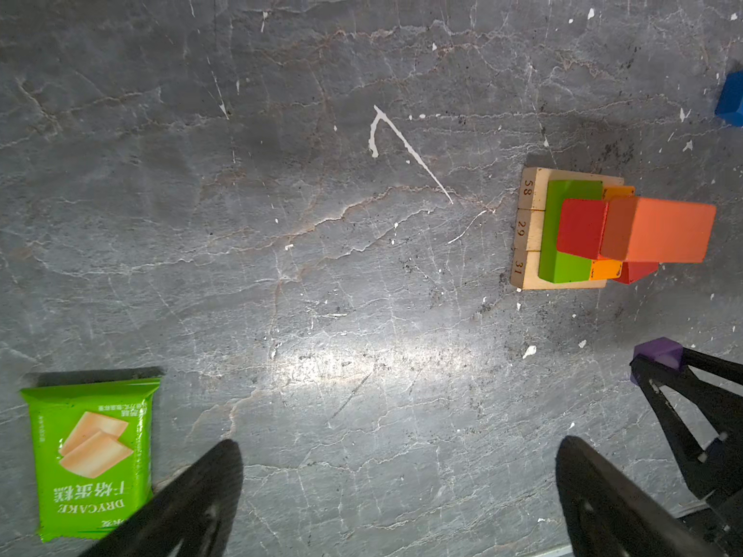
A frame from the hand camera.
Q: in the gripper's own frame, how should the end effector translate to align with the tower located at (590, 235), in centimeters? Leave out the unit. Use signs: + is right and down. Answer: (+10.5, -2.5)
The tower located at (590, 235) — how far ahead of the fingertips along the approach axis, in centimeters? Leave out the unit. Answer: 10.5
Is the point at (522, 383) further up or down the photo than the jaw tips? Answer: up
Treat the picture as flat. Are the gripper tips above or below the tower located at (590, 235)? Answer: below
